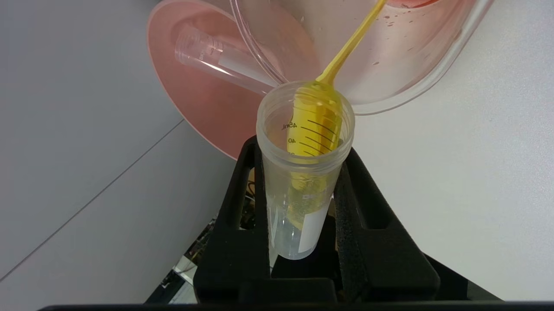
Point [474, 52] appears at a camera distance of 0.168 m.
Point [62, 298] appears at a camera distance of 0.392 m.
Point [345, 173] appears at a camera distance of 0.105 m.
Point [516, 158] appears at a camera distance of 0.199 m.
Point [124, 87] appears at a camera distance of 0.303 m.
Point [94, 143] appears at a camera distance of 0.305 m.
